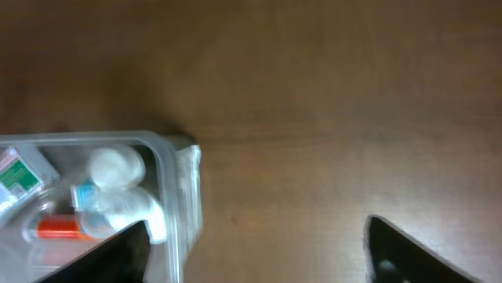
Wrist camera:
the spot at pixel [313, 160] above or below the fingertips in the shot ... above
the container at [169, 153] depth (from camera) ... 0.19 m
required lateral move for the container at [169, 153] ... left
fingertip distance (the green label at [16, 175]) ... 0.31 m
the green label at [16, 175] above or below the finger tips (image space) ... above
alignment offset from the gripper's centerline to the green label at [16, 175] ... left: 0.25 m, down: 0.08 m
